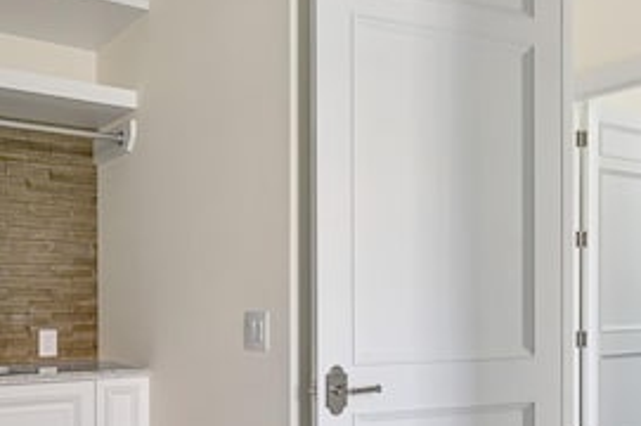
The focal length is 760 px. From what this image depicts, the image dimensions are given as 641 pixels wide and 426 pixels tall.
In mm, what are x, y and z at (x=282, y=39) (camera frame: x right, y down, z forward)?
(-103, -478, 2185)

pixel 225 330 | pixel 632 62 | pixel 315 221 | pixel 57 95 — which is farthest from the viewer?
pixel 632 62

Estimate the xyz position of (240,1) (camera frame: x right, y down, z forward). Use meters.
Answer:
(-0.24, -0.64, 2.42)

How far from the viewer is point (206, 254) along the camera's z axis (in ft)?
8.41

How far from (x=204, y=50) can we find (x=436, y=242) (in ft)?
3.51

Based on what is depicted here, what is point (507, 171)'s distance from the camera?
89.4 inches

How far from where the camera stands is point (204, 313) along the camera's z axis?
256 centimetres

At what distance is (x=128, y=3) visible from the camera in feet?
10.1

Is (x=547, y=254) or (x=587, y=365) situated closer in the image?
(x=547, y=254)

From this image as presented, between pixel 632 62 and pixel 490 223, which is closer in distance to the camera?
pixel 490 223

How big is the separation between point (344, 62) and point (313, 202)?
381mm

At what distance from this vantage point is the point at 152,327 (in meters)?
2.98

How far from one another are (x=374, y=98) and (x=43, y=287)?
203 centimetres

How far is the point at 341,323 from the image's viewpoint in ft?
6.56

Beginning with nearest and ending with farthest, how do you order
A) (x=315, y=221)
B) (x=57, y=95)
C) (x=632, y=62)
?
(x=315, y=221) → (x=57, y=95) → (x=632, y=62)

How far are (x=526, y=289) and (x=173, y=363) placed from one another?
130 centimetres

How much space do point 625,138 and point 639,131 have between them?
133mm

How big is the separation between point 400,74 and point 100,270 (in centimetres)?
199

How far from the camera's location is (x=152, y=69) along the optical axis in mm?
3054

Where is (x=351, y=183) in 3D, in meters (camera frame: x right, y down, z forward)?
(0.08, -0.07, 2.05)

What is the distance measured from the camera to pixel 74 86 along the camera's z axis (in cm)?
306

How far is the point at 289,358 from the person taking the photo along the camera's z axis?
2078 millimetres
